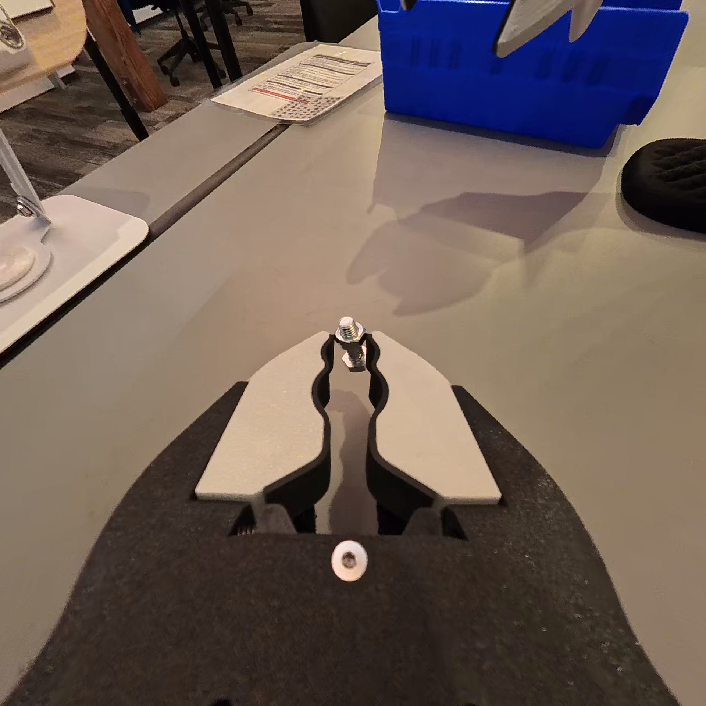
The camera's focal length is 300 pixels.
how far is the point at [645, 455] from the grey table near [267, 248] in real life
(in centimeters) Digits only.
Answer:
30.6
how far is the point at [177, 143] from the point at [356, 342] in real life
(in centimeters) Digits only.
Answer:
44.5
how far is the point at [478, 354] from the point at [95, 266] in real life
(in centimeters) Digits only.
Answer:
33.6
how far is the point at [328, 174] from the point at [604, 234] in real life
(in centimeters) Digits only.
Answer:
27.5
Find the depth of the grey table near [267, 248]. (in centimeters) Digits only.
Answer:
27.3
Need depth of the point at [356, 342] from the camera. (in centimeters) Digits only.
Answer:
13.4
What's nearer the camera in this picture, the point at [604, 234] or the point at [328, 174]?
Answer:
point at [604, 234]
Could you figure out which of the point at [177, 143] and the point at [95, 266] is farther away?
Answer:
point at [177, 143]
